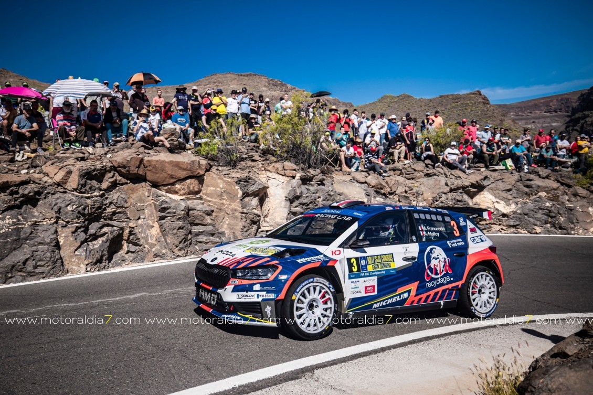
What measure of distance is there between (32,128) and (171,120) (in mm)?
4283

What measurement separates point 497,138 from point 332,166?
9201 mm

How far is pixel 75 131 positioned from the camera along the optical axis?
12836 millimetres

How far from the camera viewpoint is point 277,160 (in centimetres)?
1466

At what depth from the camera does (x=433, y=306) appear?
625 cm

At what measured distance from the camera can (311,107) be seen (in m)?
15.4

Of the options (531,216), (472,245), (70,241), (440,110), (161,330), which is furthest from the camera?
(440,110)

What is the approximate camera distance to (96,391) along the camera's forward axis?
13.1 feet

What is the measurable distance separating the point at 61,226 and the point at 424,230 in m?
8.01

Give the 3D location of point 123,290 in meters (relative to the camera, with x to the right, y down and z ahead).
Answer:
(-3.11, 1.67, 7.57)

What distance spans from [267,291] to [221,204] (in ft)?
23.5

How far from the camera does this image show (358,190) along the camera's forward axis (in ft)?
47.7

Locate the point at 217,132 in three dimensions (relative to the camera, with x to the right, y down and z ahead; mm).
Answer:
(-2616, -2138, 13969)

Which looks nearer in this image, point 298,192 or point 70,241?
point 70,241

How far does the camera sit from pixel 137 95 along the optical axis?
15.1 meters

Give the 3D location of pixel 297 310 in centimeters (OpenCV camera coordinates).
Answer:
(1, 140, 522)

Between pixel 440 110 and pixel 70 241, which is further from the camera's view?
pixel 440 110

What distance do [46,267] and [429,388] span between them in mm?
8213

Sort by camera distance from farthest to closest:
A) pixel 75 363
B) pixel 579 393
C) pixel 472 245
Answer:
pixel 472 245, pixel 75 363, pixel 579 393

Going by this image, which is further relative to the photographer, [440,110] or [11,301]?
[440,110]

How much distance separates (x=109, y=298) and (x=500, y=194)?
1612cm

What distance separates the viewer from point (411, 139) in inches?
725

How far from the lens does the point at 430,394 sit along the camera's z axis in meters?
4.12
